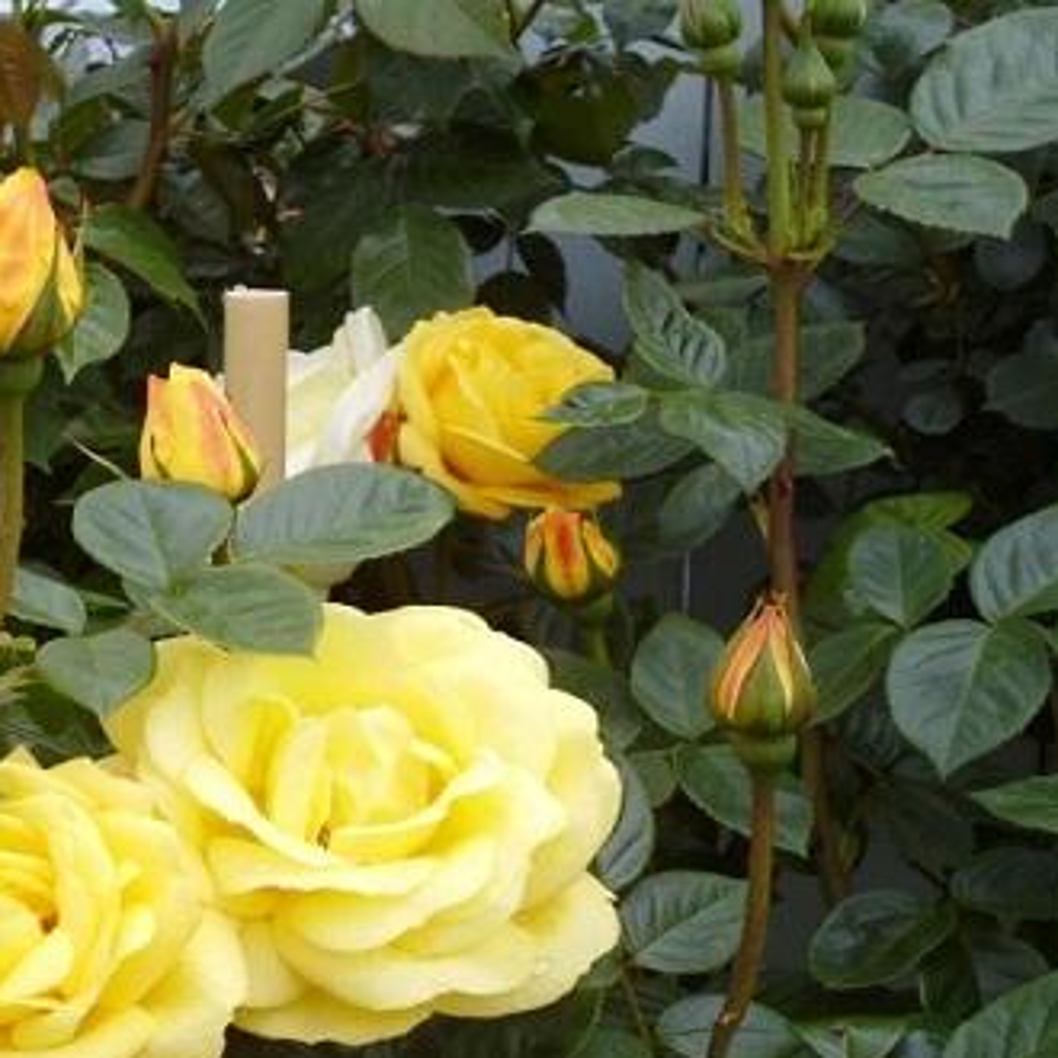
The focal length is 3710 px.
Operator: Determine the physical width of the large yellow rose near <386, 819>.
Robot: Approximately 10.4 cm.
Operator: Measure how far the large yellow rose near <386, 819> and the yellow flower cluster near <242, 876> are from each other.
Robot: Approximately 3.3 cm.
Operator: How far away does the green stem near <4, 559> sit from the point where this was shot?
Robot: Approximately 72.8 cm.
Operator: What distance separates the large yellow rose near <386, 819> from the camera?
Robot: Approximately 73.5 cm.
